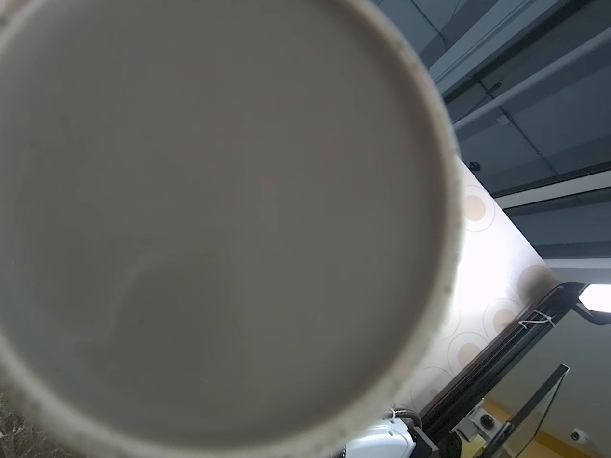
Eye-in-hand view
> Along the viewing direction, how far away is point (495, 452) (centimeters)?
58.2 cm
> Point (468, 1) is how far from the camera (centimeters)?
258.9 cm
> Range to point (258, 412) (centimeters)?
6.4 cm
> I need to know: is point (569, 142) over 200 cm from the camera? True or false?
true
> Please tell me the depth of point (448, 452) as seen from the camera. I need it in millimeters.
748 mm
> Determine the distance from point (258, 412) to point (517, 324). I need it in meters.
0.910 m
